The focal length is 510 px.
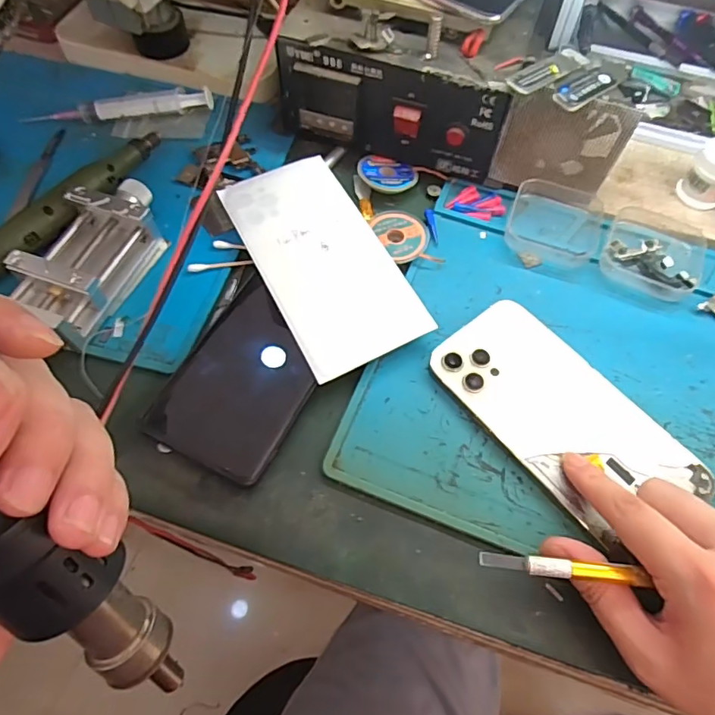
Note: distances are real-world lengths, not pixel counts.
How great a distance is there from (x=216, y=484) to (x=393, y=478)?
9.7 cm

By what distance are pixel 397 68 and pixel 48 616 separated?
33.4 centimetres

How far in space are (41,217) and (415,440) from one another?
0.909 ft

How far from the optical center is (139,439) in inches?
11.43

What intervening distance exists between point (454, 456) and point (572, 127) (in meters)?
0.231

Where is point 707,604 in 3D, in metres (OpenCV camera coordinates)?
(0.136, 0.096, 0.197)

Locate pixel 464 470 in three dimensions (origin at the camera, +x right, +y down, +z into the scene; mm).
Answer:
(60, 63, 286)

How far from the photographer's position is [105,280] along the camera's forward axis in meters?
0.325

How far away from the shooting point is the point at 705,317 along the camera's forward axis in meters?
0.330

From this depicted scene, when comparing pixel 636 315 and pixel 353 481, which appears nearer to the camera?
pixel 353 481

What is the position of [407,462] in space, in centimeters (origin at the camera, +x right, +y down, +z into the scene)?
(2.9, 5.8, 28.9)

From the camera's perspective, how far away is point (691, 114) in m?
0.422

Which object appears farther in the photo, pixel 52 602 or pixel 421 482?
pixel 421 482

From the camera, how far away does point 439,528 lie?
273mm

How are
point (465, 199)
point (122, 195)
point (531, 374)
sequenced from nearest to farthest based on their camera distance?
point (531, 374) < point (122, 195) < point (465, 199)

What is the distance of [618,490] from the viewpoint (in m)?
0.246

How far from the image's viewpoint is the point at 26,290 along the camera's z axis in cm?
31.4

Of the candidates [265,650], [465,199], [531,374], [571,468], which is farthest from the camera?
[265,650]

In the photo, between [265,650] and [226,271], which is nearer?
[226,271]

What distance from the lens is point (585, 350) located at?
0.321 metres

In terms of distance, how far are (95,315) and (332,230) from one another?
0.157 metres

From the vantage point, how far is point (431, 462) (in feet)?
0.946

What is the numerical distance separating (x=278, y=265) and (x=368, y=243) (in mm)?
62
